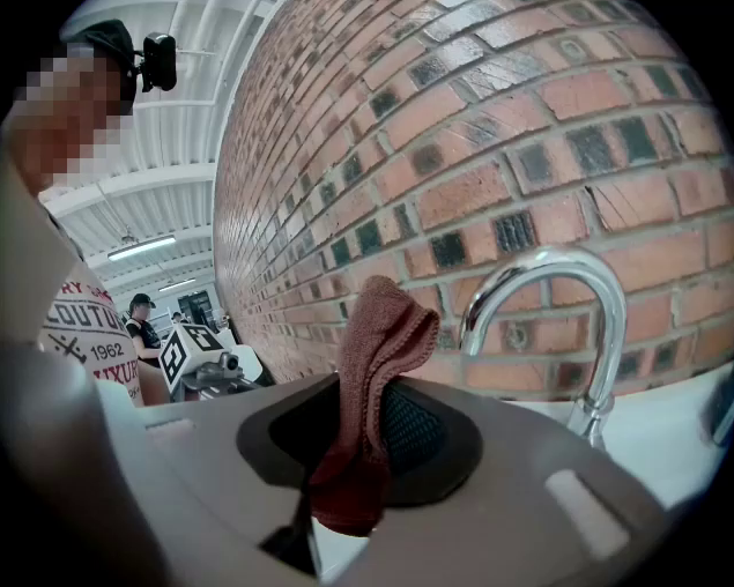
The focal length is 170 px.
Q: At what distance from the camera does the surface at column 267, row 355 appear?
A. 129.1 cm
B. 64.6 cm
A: A.
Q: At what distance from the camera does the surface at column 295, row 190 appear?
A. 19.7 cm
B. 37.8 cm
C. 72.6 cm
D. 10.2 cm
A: B.
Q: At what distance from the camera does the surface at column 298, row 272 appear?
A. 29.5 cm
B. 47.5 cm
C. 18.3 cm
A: B.
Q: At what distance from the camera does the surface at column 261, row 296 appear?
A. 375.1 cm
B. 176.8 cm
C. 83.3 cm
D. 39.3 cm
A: C.
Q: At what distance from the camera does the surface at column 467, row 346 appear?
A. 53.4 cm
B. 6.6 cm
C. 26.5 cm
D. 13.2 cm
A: D.
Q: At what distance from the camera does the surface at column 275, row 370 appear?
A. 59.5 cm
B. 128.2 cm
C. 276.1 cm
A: B.
